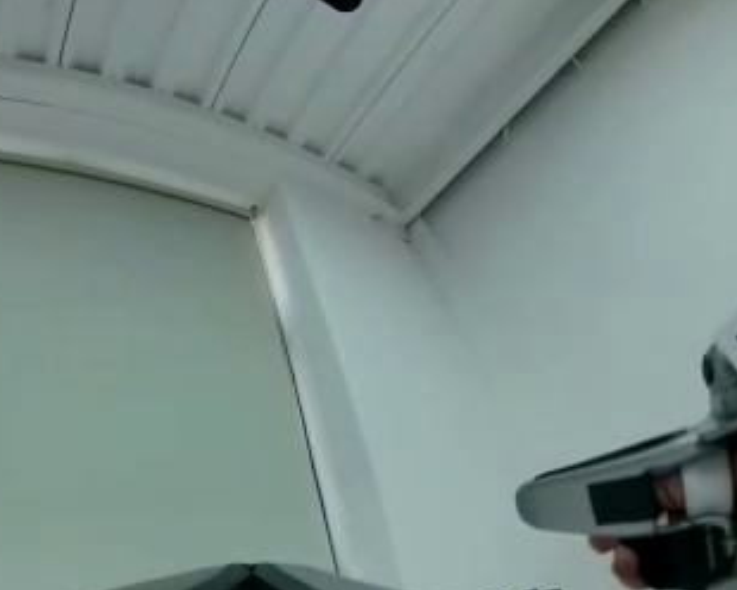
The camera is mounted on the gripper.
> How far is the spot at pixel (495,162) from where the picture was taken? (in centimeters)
approx. 212.7cm
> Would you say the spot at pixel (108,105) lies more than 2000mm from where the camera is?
no
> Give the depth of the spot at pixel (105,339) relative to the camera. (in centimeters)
approx. 80.7cm
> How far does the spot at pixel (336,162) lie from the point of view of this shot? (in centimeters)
approx. 204.4cm
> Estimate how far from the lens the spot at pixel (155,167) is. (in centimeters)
approx. 139.0cm
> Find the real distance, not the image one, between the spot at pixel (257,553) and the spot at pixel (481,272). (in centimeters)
approx. 172.4cm
